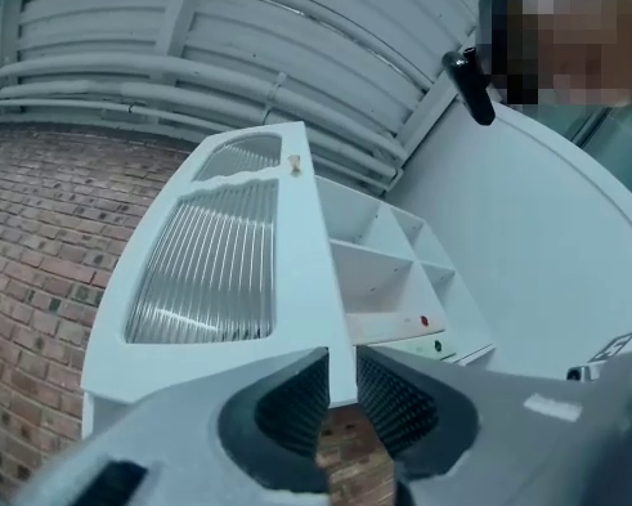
### Which of the spot at <421, 85> and the spot at <344, 215> is the camera farther from? Reply in plain English.
As for the spot at <421, 85> and the spot at <344, 215>, the farther away is the spot at <421, 85>.

### Length of the straight line joining the spot at <354, 164> and the spot at <494, 322>? Reply in plain English.
The 3D distance between the spot at <354, 164> and the spot at <494, 322> comes to 1.316 meters.

### Is it the spot at <494, 322> or the spot at <388, 146> that's closer to the camera? Reply in plain English.
For the spot at <494, 322> versus the spot at <388, 146>, closer to the camera is the spot at <494, 322>.

### What distance separates the spot at <344, 79> from the camera? Reply in plain English.
The range from the camera to the spot at <344, 79> is 1.132 meters.

### Which has the larger distance to the camera, the spot at <498, 310> or the spot at <354, 164>? Reply in plain English.
When the spot at <498, 310> and the spot at <354, 164> are compared by camera distance, the farther is the spot at <354, 164>.

### If I drew a straight line from the spot at <421, 85> to the spot at <388, 146>, how long would it be? Reply in plain English.
The 3D distance between the spot at <421, 85> and the spot at <388, 146> comes to 0.723 meters.

### The spot at <498, 310> from the spot at <344, 215>, distance? Reply in plain English.
The distance of the spot at <498, 310> from the spot at <344, 215> is about 0.906 meters.

